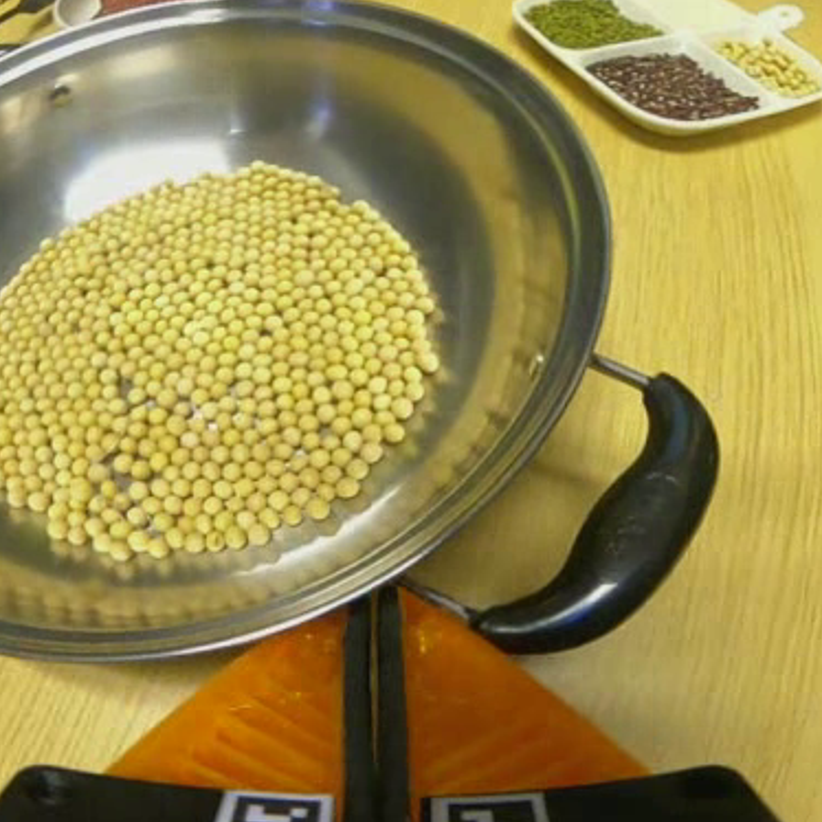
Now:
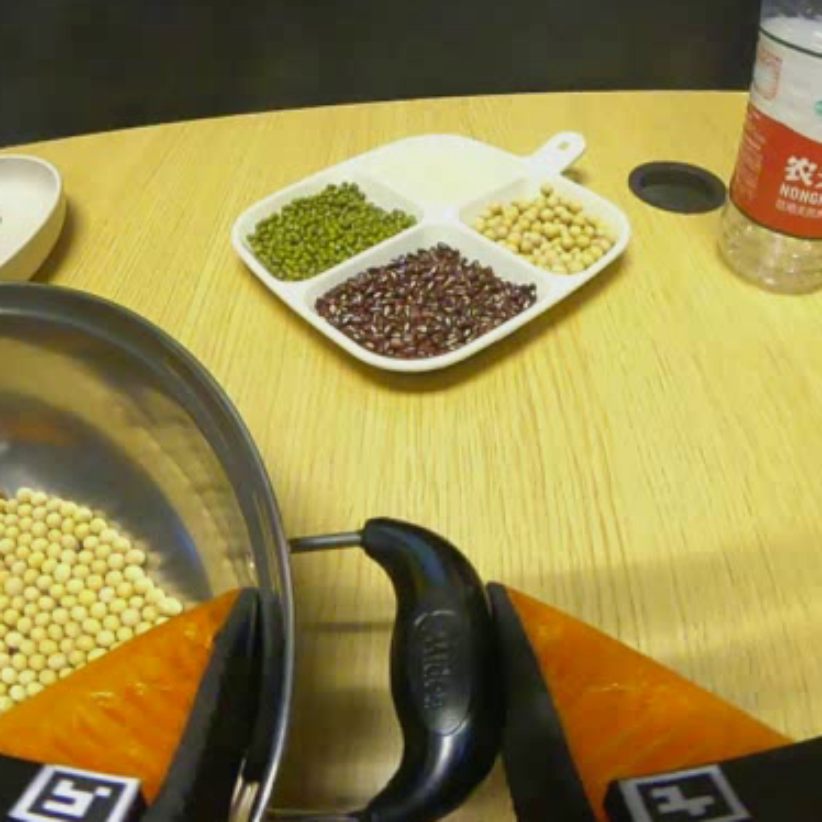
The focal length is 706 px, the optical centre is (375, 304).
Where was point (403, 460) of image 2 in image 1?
[648, 191]
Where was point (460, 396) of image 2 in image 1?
[692, 160]
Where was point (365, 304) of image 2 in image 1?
[625, 78]
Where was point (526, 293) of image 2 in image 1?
[750, 101]
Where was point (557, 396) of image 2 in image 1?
[765, 179]
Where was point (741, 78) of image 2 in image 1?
out of view
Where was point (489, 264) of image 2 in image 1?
[721, 77]
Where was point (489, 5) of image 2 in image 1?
out of view
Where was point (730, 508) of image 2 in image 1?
out of view
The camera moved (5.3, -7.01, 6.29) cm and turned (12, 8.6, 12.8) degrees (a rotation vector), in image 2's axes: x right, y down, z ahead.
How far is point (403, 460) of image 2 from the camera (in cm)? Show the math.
In image 1: (648, 191)
Lens distortion: too large to triangulate
Depth by eye ≈ 23.2 cm
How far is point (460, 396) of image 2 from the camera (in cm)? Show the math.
In image 1: (692, 160)
Lens distortion: too large to triangulate
Depth by eye ≈ 25.3 cm
